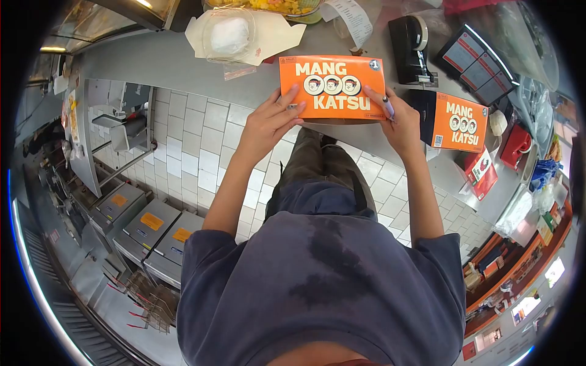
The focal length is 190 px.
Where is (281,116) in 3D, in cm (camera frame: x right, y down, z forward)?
(-2.4, -9.5, 27.5)

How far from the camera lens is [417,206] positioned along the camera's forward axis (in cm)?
30.3

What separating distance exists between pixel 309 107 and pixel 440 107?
0.253m

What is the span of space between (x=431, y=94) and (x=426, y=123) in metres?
0.062

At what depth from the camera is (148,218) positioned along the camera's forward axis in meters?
1.362

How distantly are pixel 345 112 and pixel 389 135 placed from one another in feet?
0.266

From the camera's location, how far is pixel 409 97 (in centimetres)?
35.8

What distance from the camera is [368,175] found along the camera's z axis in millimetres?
1380

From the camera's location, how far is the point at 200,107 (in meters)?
1.251

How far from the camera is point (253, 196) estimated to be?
1.637 m

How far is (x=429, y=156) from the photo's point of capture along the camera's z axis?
0.420 metres

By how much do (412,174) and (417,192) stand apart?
0.039 meters

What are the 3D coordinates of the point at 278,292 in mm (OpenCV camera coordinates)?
(-22, 129, 186)

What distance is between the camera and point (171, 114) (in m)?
1.296

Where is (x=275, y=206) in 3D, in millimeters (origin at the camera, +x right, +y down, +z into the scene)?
(-66, 82, 547)

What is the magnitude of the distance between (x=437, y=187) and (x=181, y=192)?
2097 millimetres

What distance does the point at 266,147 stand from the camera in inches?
11.97

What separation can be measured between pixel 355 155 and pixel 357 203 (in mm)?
977
